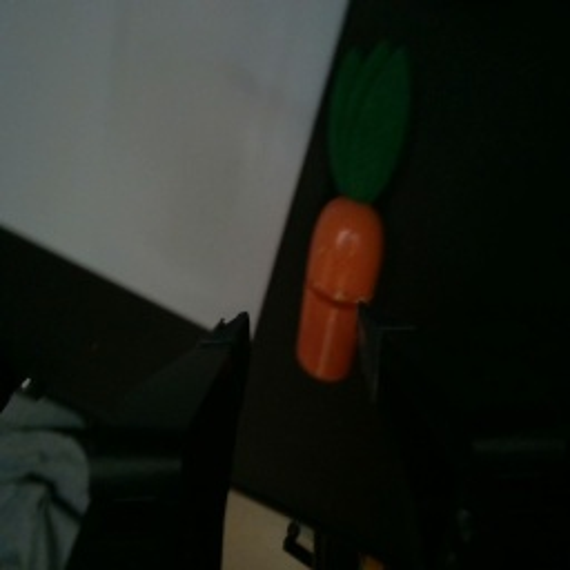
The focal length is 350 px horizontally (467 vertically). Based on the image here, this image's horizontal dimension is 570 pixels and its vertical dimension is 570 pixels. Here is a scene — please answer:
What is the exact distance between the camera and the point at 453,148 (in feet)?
0.55

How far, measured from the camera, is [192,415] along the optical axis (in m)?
0.08

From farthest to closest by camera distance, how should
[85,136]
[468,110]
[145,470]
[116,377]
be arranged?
[116,377] > [85,136] > [468,110] > [145,470]

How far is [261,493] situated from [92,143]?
21.9 cm

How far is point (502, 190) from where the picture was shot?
0.17 meters

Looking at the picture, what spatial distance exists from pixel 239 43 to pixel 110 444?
0.508 feet

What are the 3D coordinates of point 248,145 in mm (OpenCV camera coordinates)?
(-20, -57, 189)

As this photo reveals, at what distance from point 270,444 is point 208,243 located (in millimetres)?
119

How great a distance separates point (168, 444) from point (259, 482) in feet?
0.70

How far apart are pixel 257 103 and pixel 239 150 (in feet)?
0.07

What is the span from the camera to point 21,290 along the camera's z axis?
0.26 meters

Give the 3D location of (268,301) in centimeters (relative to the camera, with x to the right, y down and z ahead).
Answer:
(-1.0, 0.7, 21.7)

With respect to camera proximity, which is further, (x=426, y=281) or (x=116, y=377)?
(x=116, y=377)

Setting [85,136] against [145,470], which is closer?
[145,470]

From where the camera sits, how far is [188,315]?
231 mm

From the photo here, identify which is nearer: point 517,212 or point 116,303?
point 517,212

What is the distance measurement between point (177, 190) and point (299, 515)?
0.20 metres

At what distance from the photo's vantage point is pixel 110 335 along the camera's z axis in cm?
25.1

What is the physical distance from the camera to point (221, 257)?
213mm

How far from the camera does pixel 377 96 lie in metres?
0.16

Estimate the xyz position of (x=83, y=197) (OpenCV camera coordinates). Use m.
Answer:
(-0.128, -0.043, 0.220)

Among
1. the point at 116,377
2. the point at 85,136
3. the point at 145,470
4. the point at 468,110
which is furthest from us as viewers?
the point at 116,377

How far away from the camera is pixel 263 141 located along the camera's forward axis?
186 mm
